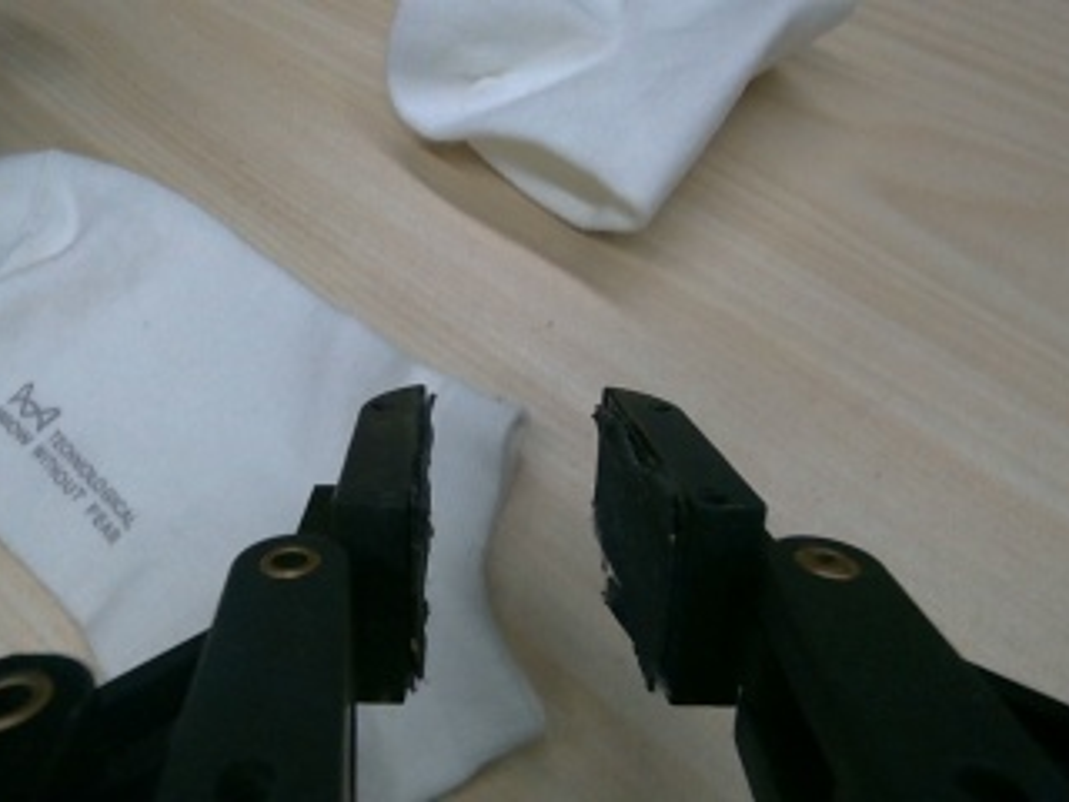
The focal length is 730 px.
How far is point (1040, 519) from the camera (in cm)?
13.8
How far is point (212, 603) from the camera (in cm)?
13.7
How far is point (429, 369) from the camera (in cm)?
15.6
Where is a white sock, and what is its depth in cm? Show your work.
Location: (128, 382)
Endpoints: (97, 656), (320, 302)
Size in the image = √((320 − 97)² + (656 − 302)²) = 418 px
True size ≈ 8.4 cm
Depth = focal length × true size / size in the image = 730 × 8.4 / 418 = 14.7 cm
